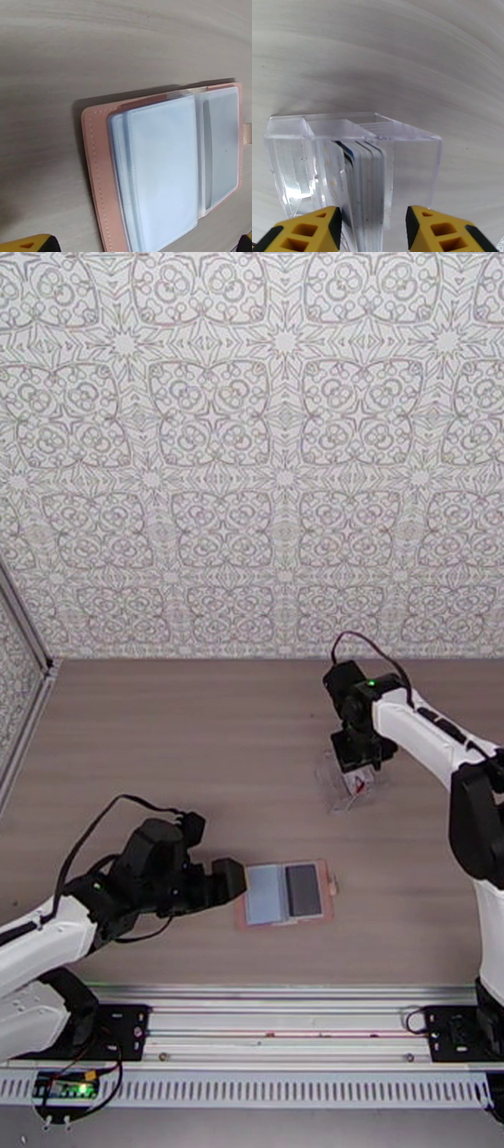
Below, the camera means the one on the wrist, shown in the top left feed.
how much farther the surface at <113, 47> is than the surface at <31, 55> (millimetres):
28
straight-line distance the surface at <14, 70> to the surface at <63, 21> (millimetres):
34
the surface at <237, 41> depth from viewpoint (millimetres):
222
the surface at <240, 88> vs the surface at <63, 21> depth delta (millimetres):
104
